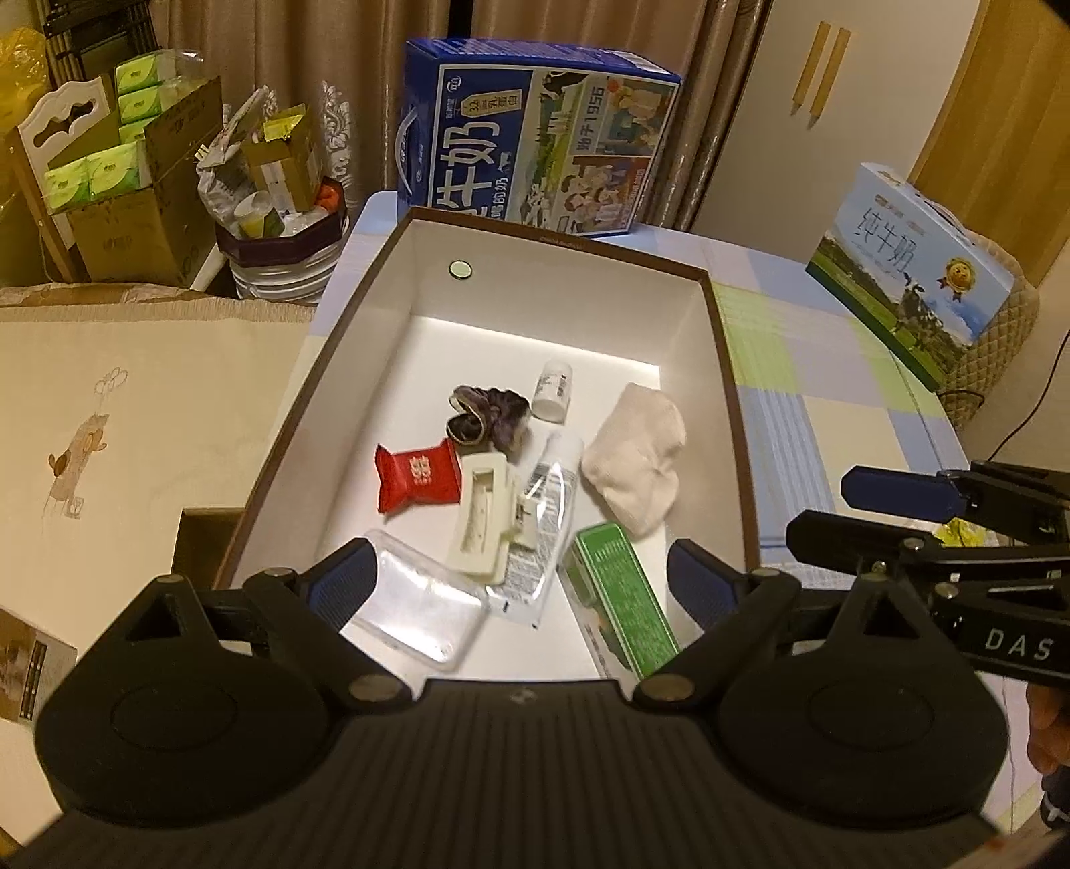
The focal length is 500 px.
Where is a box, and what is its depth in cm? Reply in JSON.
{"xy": [536, 134], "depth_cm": 42.6}
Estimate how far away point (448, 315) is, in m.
0.443
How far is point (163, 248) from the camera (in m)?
0.777
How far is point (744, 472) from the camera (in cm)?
25.9
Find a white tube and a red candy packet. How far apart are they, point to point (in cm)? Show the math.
White tube: at (518, 599), depth ≈ 30.5 cm
Red candy packet: at (418, 474), depth ≈ 32.5 cm
Difference across the image ≈ 10.3 cm
Depth difference = 32.5 - 30.5 = 2.0 cm
Total distance = √(difference across the image² + depth difference²) = √(10.3² + 2.0²) = 10.5 cm
